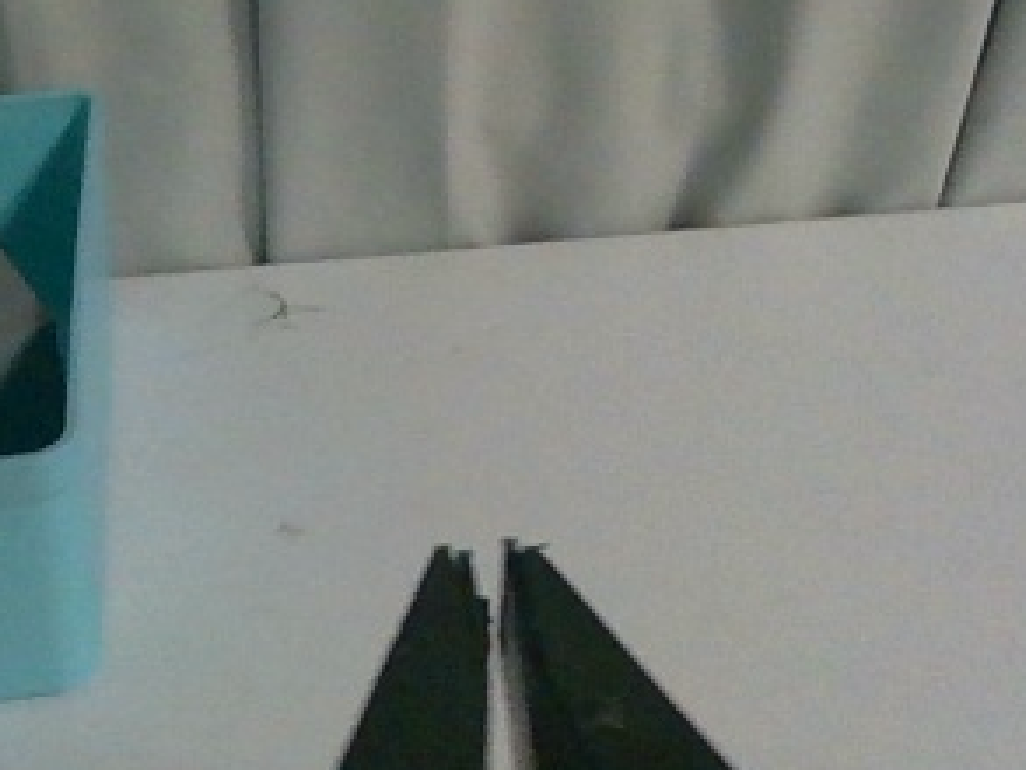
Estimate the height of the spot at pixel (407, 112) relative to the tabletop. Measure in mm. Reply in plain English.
The spot at pixel (407, 112) is 77 mm above the tabletop.
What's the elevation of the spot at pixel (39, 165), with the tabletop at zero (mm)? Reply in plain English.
Relative to the tabletop, the height of the spot at pixel (39, 165) is 72 mm.
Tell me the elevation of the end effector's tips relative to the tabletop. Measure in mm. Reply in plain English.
To bring its tips level with the tabletop, the hand must descend 272 mm.
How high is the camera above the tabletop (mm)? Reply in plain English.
The camera is 345 mm above the tabletop.
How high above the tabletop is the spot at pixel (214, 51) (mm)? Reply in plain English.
Measured up from the tabletop, the spot at pixel (214, 51) is at 107 mm.
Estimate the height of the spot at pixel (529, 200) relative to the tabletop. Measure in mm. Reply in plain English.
Relative to the tabletop, the height of the spot at pixel (529, 200) is 17 mm.
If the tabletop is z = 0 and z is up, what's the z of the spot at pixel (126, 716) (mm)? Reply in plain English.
Measured up from the tabletop, the spot at pixel (126, 716) is at 0 mm.
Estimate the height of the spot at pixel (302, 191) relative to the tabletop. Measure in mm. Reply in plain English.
Measured up from the tabletop, the spot at pixel (302, 191) is at 37 mm.
